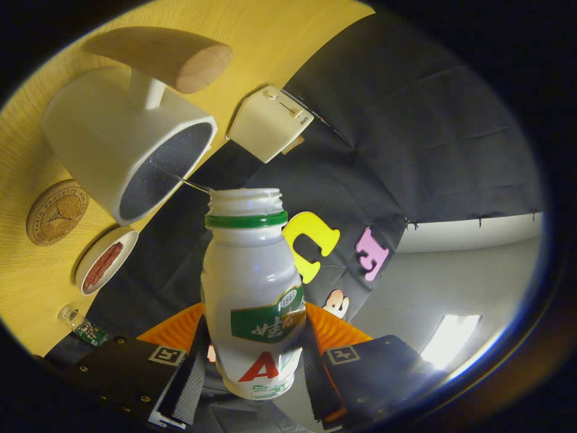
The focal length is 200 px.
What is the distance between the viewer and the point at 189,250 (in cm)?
57.4

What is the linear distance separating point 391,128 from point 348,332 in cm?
75.5

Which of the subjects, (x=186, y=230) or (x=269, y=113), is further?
(x=186, y=230)

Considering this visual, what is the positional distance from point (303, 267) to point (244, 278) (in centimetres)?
71.2

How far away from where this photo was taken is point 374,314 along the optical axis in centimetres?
87.3

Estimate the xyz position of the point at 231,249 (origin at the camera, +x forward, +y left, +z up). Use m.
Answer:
(0.080, 0.024, -0.016)

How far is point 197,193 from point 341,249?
25.08 inches

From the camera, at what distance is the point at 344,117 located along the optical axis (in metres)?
0.672

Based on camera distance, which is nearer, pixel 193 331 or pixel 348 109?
pixel 193 331

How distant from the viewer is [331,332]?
0.089 meters

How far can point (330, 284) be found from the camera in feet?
2.649

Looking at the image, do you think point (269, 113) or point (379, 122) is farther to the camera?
point (379, 122)

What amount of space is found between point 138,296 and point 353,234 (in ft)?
3.013

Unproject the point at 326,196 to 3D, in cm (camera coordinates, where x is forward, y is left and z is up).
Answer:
(81.3, -16.1, 9.3)

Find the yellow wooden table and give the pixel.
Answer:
(18, 270)

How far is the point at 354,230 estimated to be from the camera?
0.873 meters

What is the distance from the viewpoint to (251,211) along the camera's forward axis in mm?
81

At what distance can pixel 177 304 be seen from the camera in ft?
1.763
